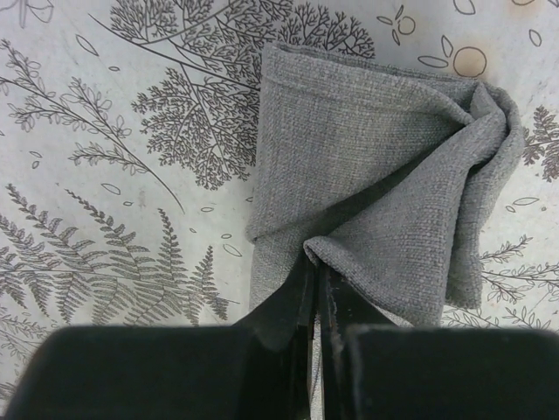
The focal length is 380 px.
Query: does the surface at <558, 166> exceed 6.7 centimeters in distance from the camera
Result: yes
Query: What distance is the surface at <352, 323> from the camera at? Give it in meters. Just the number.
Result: 0.079
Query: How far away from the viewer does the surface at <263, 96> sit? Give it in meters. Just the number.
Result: 0.131
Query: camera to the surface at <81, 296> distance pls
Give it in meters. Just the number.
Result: 0.219
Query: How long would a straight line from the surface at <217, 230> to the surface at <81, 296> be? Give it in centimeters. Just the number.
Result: 9.9
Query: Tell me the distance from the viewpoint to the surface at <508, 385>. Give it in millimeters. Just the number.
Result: 28
